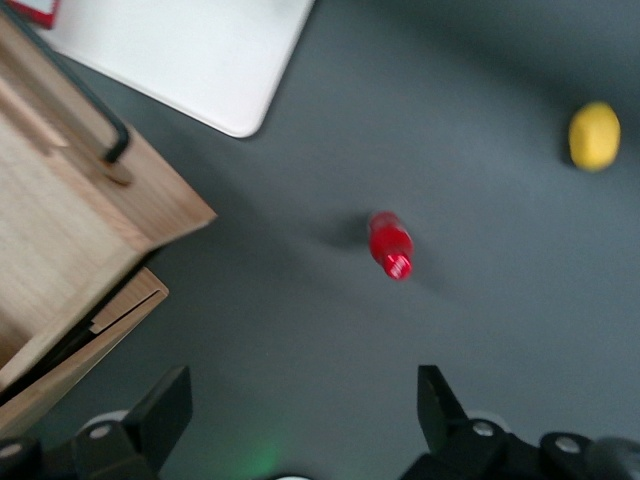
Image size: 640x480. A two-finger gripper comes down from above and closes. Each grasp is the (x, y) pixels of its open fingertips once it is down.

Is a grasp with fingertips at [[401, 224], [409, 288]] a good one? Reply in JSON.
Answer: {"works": true}

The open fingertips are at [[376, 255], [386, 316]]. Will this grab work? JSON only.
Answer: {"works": false, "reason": "slips"}

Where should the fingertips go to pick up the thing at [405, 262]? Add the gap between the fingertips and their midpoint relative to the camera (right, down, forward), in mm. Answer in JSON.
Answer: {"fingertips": [[365, 258], [424, 250]], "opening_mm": 64, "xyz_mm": [77, 16, 425]}

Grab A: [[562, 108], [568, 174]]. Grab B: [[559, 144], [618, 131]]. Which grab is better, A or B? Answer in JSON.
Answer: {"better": "B", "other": "slips"}

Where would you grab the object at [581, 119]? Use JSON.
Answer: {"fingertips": [[588, 103], [590, 170]]}

